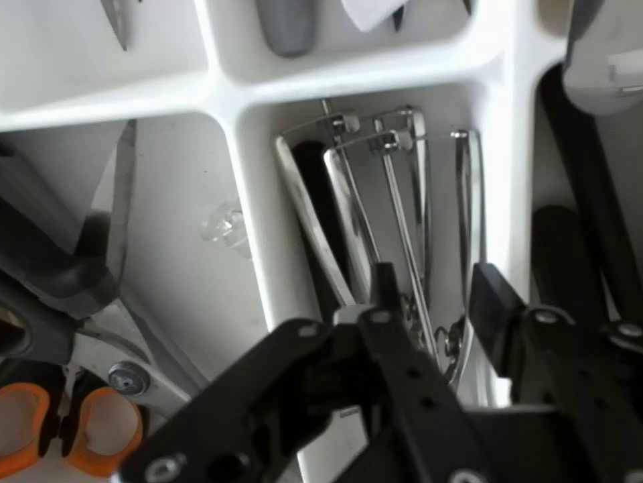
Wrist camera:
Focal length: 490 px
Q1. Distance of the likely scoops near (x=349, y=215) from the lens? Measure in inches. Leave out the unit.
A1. 7.7

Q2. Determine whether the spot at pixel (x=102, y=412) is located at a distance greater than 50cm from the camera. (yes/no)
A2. no

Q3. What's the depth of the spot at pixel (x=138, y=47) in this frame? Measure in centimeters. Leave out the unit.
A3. 20.6

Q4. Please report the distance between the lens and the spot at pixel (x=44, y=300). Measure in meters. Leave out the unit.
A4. 0.203

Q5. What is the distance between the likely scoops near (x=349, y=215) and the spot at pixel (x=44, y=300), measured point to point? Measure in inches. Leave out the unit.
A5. 5.0

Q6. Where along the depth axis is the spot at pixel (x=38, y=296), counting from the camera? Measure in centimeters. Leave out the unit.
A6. 20.6

